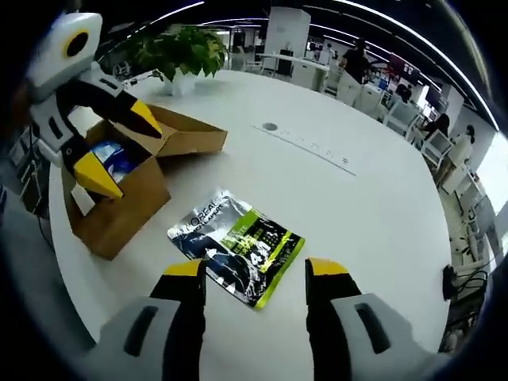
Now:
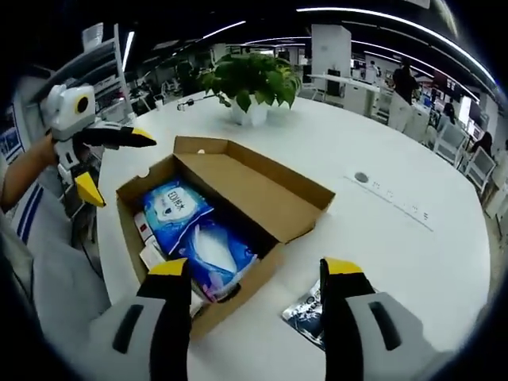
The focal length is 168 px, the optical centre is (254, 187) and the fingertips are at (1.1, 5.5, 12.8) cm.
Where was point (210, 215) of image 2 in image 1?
[121, 155]
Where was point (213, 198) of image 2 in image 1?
[125, 142]
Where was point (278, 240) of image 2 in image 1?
[151, 154]
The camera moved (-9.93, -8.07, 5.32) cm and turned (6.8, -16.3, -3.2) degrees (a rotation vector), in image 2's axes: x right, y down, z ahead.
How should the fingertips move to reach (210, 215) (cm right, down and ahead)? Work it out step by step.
Match in image 1: (121, 155)
Lens distortion: too large to triangulate
Depth by eye ≈ 24.1 cm
Right of the camera ≈ -6.6 cm
Down from the camera ≈ 4.1 cm
Offset = (right, down, depth) - fingertips = (-6.6, 4.1, 24.1) - (1.1, 5.5, 12.8) = (-7.7, -1.4, 11.3) cm
Would the fingertips close on that exact spot? no
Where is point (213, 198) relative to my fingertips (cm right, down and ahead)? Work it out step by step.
Match in image 1: (125, 142)
Lens distortion: too large to triangulate
Depth by eye ≈ 24.6 cm
Right of the camera = (x - centre x) * depth / focal length = (213 - 254) * 24.6 / 168 = -6.0 cm
Down from the camera = (y - centre y) * depth / focal length = (198 - 187) * 24.6 / 168 = 1.6 cm
Offset = (right, down, depth) - fingertips = (-6.0, 1.6, 24.6) - (1.1, 5.5, 12.8) = (-7.1, -3.9, 11.8) cm
Would the fingertips close on that exact spot? no
